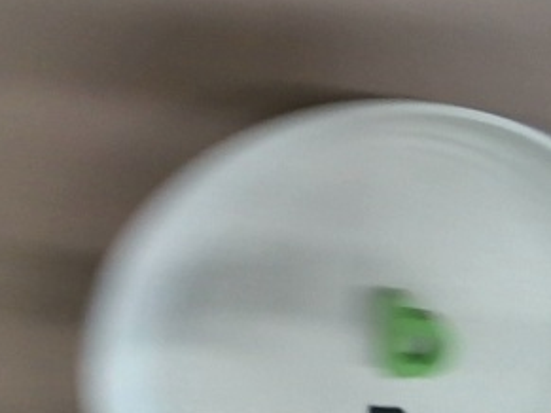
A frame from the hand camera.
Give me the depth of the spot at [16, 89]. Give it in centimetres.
Its depth is about 24.2 centimetres.
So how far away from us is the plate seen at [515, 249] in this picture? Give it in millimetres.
Its depth is about 258 millimetres.
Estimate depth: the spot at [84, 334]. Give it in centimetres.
About 27.4 centimetres.
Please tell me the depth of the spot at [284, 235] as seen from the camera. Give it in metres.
It's 0.255 metres away.
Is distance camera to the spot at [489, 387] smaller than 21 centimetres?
No.
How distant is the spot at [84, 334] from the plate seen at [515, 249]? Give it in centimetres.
Somewhere around 15.8 centimetres.
